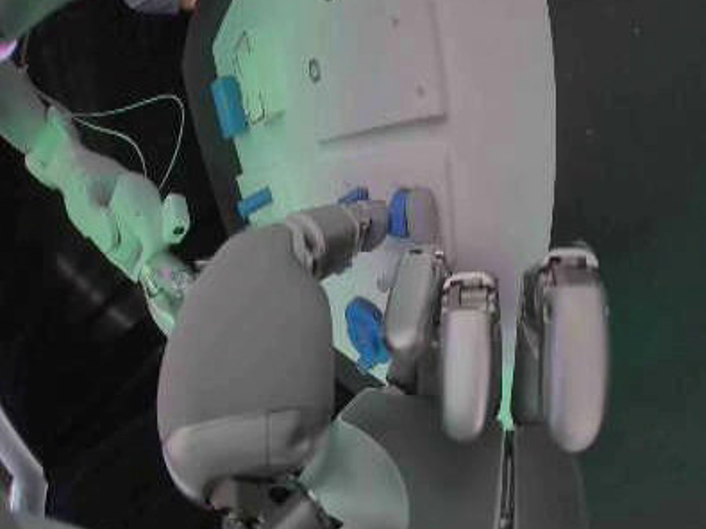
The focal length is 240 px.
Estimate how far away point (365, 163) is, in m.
0.153
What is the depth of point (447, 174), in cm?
11.9
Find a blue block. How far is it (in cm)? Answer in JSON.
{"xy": [227, 95], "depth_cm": 22.2}
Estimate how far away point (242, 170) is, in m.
0.330
